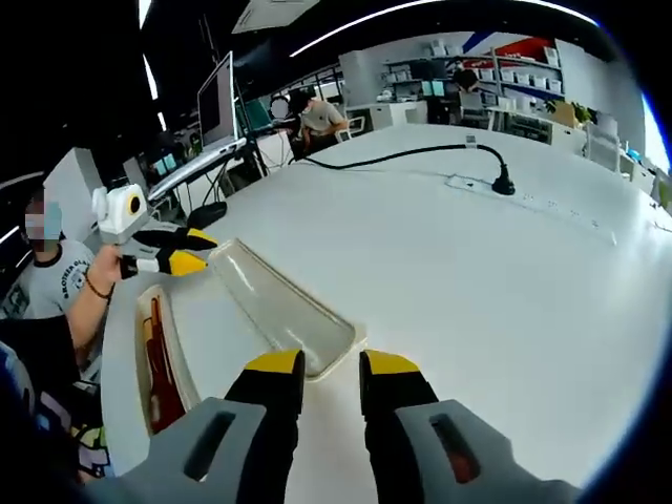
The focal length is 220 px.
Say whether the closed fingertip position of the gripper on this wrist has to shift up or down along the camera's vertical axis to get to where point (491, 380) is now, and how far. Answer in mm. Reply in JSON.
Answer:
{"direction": "down", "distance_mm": 21}

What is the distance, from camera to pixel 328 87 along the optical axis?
13.246 ft

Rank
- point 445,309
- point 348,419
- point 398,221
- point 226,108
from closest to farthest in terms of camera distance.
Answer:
1. point 348,419
2. point 445,309
3. point 398,221
4. point 226,108

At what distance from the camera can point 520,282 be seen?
13.2 cm

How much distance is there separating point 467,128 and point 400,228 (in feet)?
2.346

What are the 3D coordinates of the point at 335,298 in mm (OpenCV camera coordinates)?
(2, 38, 176)

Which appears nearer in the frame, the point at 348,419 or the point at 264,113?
the point at 348,419

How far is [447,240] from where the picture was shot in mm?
195

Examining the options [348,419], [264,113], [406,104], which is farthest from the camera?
[406,104]

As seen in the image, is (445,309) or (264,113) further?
(264,113)

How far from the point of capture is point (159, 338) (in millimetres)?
170

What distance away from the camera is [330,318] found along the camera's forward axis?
16.1 centimetres

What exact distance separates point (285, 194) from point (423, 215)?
0.256 m

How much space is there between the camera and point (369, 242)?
0.734 feet

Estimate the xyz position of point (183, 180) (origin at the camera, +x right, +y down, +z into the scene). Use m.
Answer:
(-0.313, -0.150, 0.369)

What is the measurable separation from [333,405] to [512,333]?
0.416 feet

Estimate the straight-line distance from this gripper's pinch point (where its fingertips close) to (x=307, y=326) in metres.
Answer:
0.045

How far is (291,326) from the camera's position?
163 mm

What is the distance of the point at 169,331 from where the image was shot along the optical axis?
0.182 m

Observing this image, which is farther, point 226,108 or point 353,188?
point 226,108

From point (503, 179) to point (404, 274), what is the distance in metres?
0.218

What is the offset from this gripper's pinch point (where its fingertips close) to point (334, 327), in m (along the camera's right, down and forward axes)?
(-0.010, -0.001, 0.026)

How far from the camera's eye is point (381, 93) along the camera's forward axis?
314.6 cm

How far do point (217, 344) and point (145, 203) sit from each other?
0.233m

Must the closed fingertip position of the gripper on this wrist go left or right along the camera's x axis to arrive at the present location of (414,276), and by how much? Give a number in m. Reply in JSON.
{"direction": "right", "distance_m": 0.055}

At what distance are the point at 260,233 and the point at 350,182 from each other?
6.93 inches

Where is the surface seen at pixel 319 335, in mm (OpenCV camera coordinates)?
(-10, 60, 151)
